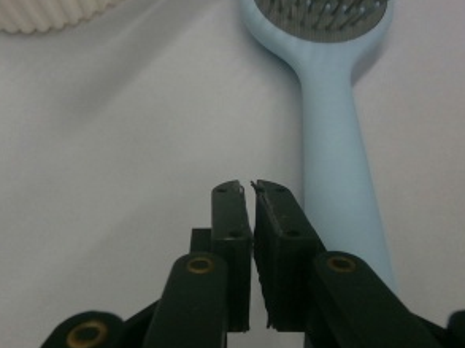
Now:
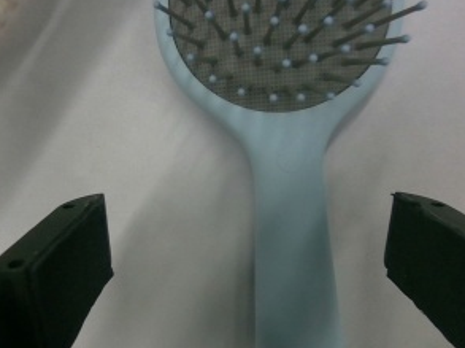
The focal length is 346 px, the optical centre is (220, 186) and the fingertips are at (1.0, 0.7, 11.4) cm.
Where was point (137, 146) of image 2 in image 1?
[210, 79]
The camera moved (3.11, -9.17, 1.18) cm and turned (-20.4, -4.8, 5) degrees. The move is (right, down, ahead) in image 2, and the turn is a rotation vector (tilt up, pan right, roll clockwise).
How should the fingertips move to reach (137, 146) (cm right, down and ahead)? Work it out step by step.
Match in image 1: (210, 79)
Lens distortion: small
Corrected for the turn = (210, 79) rotated by (20.4, 4.8, -5) degrees = (223, -80)
Parallax in y = -80 - 146 = -226 px
Pixels from centre = -80 - 186 = -266 px
Depth = (focal length · move down - pixels from centre · move ahead) / parallax = (346 · (-9.17) - (-266) · 1.18) / (-226) = (-3172.82 - (-313.88)) / (-226) = -2858.94 / (-226) = 12.7 cm
Right of the camera = (x - centre x) · depth / focal length = (137 - 220) · 12.7 / 346 = -3.0 cm
Down from the camera = (y - centre y) · depth / focal length = (146 - 186) · 12.7 / 346 = -1.5 cm
From the fingertips = (right, down, depth) - fingertips = (-3.0, -1.5, 12.7) - (1.0, 0.7, 11.4) = (-4.0, -2.2, 1.3) cm
Between the fingers? no
